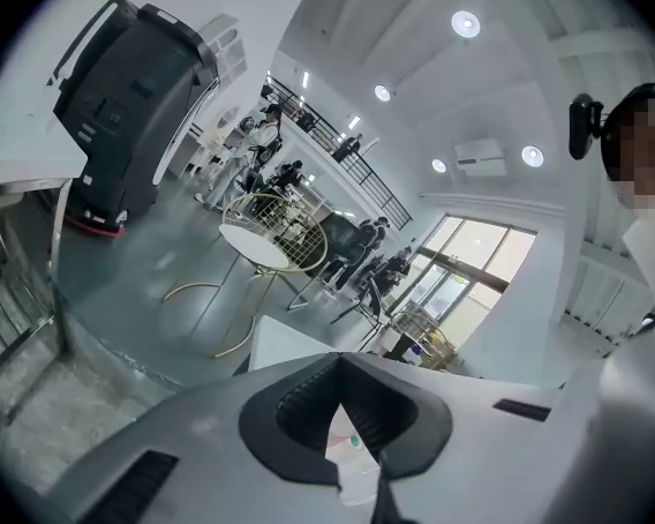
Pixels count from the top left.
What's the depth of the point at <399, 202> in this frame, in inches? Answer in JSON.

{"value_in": 258.3}

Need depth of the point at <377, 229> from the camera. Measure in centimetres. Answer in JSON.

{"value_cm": 315.2}

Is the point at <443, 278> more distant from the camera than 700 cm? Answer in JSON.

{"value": false}

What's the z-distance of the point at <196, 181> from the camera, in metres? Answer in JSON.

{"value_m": 2.409}

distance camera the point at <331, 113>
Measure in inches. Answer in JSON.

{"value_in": 245.6}

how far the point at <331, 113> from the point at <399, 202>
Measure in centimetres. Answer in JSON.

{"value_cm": 485.0}

